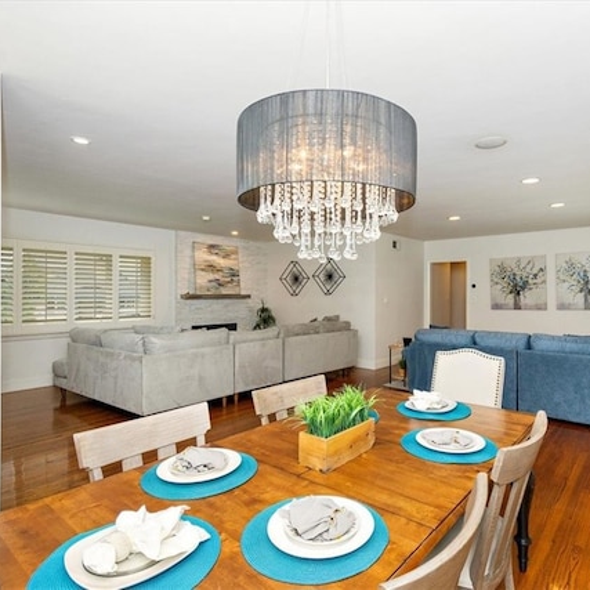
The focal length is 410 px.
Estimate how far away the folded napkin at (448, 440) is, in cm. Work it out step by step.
Endpoints: (416, 436), (473, 440)
Actual span ≈ 22.7 cm
Span in the image = √((473 − 416)² + (440 − 436)²) = 57 px
Depth = focal length × actual span / span in the image = 410 × 22.7 / 57 = 163.3 cm
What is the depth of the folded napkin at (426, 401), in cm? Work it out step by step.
Endpoints: (408, 399), (445, 403)
Actual span ≈ 19.1 cm
Span in the image = √((445 − 408)² + (403 − 399)²) = 37 px
Depth = focal length × actual span / span in the image = 410 × 19.1 / 37 = 211.6 cm
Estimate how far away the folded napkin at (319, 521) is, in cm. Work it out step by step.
Endpoints: (285, 519), (355, 517)
Actual span ≈ 17.4 cm
Span in the image = √((355 − 285)² + (519 − 517)²) = 70 px
Depth = focal length × actual span / span in the image = 410 × 17.4 / 70 = 101.9 cm
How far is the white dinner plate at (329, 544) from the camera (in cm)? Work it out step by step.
Endpoints: (266, 527), (375, 527)
Actual span ≈ 25.7 cm
Span in the image = 375 − 266 = 109 px
Depth = focal length × actual span / span in the image = 410 × 25.7 / 109 = 96.7 cm
